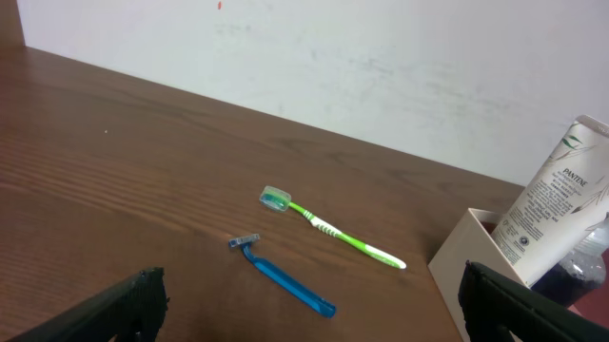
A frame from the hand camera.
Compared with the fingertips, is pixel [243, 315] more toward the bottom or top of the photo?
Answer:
bottom
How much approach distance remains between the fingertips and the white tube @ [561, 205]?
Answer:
130 mm
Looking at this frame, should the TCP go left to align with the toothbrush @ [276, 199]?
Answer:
yes
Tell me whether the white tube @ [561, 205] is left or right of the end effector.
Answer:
right
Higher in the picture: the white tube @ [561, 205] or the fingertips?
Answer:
the white tube @ [561, 205]
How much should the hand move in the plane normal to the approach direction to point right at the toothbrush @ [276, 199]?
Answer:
left 36 mm, down 122 mm
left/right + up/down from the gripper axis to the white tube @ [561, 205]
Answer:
right 198 mm, down 55 mm
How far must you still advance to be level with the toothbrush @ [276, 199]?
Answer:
251 mm
